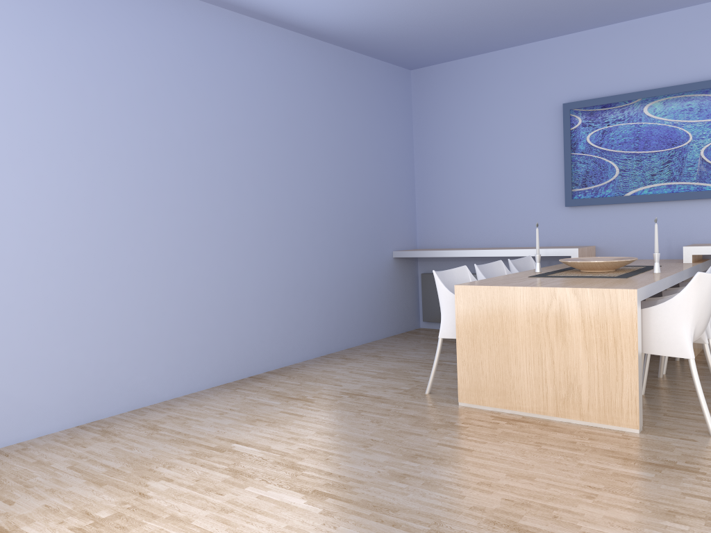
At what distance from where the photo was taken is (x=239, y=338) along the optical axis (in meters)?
4.55

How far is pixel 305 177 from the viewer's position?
5118 millimetres

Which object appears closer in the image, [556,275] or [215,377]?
[556,275]

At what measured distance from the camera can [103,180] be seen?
12.1 feet

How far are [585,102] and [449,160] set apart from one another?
142 cm

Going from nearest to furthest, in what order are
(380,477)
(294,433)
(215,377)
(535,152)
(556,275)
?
1. (380,477)
2. (294,433)
3. (556,275)
4. (215,377)
5. (535,152)

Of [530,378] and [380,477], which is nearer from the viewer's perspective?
[380,477]

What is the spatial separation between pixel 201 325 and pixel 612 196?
3.52 m

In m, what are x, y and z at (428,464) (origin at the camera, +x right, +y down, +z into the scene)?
(0.33, 0.89, 2.76)

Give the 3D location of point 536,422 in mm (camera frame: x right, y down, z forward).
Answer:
(962, 833, 3275)

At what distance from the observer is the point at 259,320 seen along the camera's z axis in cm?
470

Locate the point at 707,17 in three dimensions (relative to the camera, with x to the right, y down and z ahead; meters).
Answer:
(2.71, -1.92, 4.74)

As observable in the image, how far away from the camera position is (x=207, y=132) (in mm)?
4315

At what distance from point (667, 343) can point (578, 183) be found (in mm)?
2567

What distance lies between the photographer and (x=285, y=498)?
247 cm

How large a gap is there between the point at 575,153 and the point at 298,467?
3861mm

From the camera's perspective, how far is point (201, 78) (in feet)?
14.0

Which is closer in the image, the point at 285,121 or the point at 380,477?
the point at 380,477

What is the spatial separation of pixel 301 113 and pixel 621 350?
316cm

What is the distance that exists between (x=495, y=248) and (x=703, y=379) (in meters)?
2.13

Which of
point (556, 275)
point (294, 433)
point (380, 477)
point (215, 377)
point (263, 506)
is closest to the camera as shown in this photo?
point (263, 506)

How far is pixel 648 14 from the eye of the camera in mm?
4946

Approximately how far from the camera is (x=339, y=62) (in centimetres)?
547
